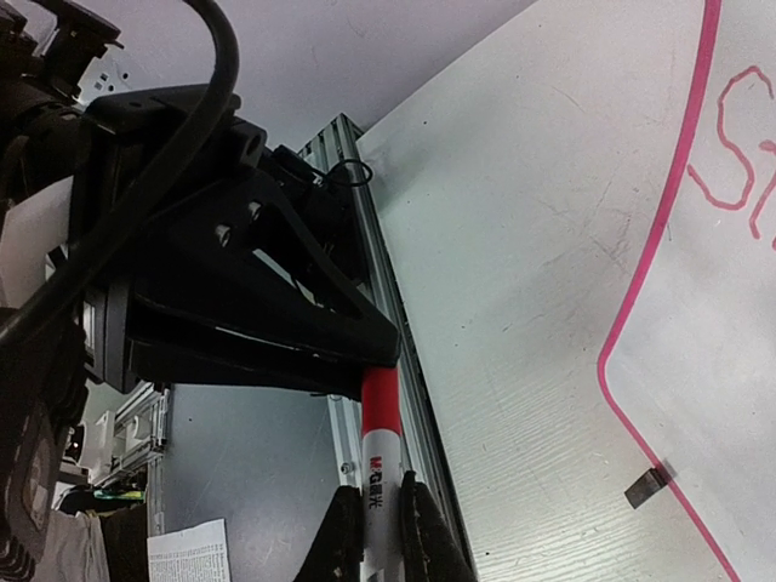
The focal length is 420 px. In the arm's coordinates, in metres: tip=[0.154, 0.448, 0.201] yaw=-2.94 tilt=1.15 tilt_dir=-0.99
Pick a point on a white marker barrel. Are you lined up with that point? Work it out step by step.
White marker barrel: at (380, 467)
Spot straight below the gripper: (389, 500)
Offset right in the picture ≈ -0.001 m
Offset up in the picture ≈ 0.008 m
Picture right, in the arm's axes = (cos(yaw), sin(yaw)) = (cos(-2.94), sin(-2.94)) = (-0.980, -0.200)
Picture up, in the arm's axes = (-sin(yaw), cos(yaw)) = (0.200, -0.980)
Move = offset right · picture right + offset up · picture up = -0.001 · (-0.980, -0.200) + 0.008 · (0.200, -0.980) = (0.003, -0.008) m
New position = tip + move = (0.154, 0.448) + (0.003, -0.008) = (0.157, 0.440) m
Length of the move = √(0.003² + (-0.008)²) = 0.009 m
Lined up (within 0.02 m)? 0.009 < 0.02, so yes
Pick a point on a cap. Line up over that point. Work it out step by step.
Cap: at (380, 394)
Spot straight below the gripper: (389, 500)
Offset right in the picture ≈ -0.010 m
Offset up in the picture ≈ 0.033 m
Picture right, in the arm's axes = (cos(yaw), sin(yaw)) = (cos(-2.94), sin(-2.94)) = (-0.980, -0.200)
Picture up, in the arm's axes = (-sin(yaw), cos(yaw)) = (0.200, -0.980)
Move = offset right · picture right + offset up · picture up = -0.010 · (-0.980, -0.200) + 0.033 · (0.200, -0.980) = (0.016, -0.030) m
New position = tip + move = (0.154, 0.448) + (0.016, -0.030) = (0.170, 0.418) m
Length of the move = √(0.016² + (-0.030)²) = 0.034 m
Lined up before moving (within 0.02 m)? 0.034 ≥ 0.02, so no
